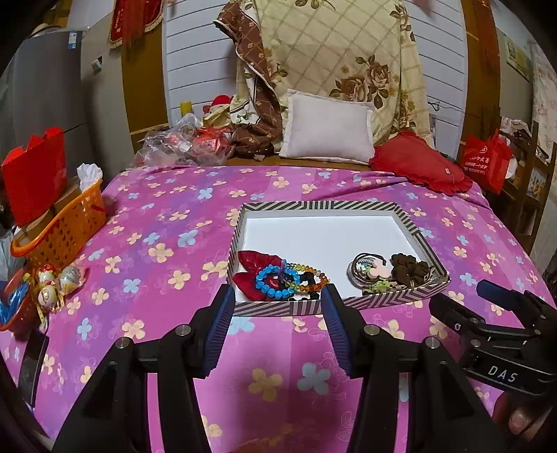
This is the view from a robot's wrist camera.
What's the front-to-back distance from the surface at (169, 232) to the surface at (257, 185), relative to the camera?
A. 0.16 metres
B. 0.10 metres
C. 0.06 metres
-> A.
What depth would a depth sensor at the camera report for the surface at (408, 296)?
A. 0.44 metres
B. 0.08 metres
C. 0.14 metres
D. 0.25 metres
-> D.
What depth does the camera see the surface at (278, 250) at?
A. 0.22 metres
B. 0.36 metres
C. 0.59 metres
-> B.
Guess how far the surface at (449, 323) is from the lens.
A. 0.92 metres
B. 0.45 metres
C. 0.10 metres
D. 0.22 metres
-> C.
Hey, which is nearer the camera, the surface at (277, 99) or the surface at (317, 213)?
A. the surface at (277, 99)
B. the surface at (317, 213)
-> B.
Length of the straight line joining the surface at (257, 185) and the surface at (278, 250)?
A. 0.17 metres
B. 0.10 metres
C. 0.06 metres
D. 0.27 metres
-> D.
